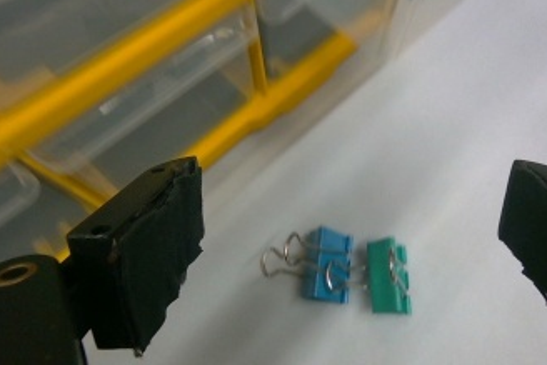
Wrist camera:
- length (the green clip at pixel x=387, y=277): 4.2 cm
